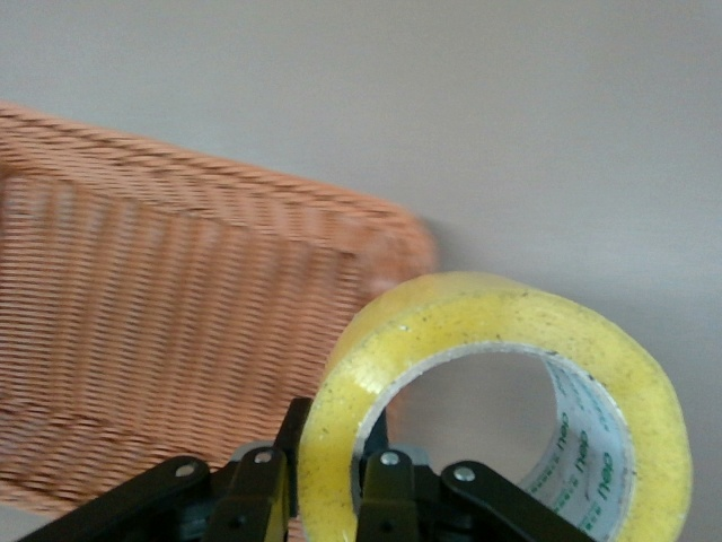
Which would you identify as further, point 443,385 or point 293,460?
point 443,385

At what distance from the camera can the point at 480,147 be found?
29.5 cm

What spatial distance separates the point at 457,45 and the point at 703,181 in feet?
0.610

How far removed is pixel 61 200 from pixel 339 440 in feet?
0.998

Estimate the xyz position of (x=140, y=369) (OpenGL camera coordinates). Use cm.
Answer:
(-16.5, -6.9, -32.0)

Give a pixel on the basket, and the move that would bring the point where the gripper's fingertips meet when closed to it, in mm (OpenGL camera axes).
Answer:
[169,317], offset (-131, 32, -151)

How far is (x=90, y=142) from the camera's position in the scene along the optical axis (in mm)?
253

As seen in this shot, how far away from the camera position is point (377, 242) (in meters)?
0.257

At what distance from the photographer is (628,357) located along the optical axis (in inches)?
4.56

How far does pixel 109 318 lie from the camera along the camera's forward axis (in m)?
0.319

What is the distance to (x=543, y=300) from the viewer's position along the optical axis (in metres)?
0.117

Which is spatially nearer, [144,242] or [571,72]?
[571,72]

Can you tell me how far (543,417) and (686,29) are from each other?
0.272 m

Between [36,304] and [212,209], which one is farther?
[36,304]

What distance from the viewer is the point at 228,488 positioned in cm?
10.2

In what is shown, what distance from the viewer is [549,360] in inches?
4.67

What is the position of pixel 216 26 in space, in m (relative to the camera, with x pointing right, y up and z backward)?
(-0.103, 0.173, -0.302)

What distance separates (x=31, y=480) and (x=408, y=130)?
0.341 m

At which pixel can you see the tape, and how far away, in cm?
(495, 317), 11.6 cm
